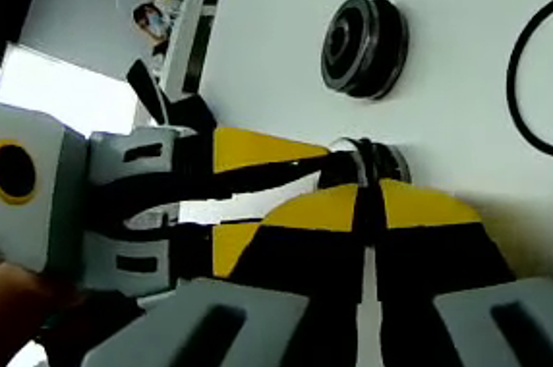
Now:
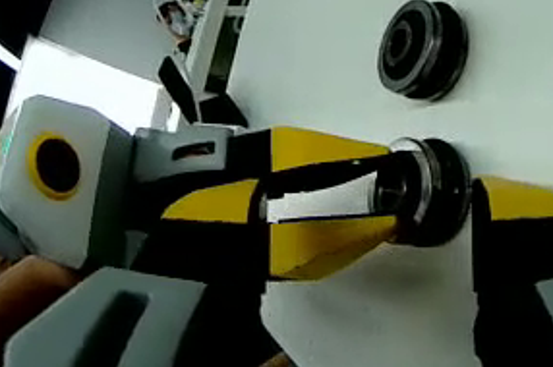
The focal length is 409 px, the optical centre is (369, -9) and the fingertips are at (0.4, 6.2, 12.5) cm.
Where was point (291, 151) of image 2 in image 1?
[232, 152]
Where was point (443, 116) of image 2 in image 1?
[383, 115]
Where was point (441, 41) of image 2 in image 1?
[378, 38]
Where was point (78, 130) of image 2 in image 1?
[32, 135]
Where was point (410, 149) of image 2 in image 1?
[349, 150]
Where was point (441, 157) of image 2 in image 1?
[377, 157]
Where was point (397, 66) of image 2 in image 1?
[336, 64]
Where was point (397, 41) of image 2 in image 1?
[336, 39]
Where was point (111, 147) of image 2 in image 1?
[66, 152]
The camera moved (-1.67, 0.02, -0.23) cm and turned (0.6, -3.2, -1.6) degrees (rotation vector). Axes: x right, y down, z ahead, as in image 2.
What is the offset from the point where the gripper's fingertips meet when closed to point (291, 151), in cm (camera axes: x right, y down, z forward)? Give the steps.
Match in image 1: (232, 152)
Lens distortion: too large to triangulate
Estimated depth ~ 14.6 cm
Right of the camera ~ -3.0 cm
Down from the camera ~ 6.1 cm
Offset = (right, down, depth) - fingertips = (-3.0, 6.1, 14.6) - (0.4, 6.2, 12.5) = (-3.4, -0.1, 2.1) cm
If I closed now, would that point be between the fingertips? no
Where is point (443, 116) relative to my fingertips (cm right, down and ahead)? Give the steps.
Match in image 1: (383, 115)
Lens distortion: small
Corrected for the turn = (383, 115) rotated by (-0.6, 3.2, 1.6) degrees = (402, 121)
Shift in x = 402 - 443 = -41 px
Pixels from centre = 402 - 369 = 33 px
Depth = (focal length * move right - pixels from centre * move ahead) / shift = (409 * (-1.67) - 33 * (-0.23)) / (-41) = (-683.03 - (-7.59)) / (-41) = -675.44 / (-41) = 16.5 cm
Right of the camera ~ 3.1 cm
Down from the camera ~ 5.3 cm
Offset = (right, down, depth) - fingertips = (3.1, 5.3, 16.5) - (0.4, 6.2, 12.5) = (2.7, -0.9, 4.0) cm
If I closed now, would that point be between the fingertips? no
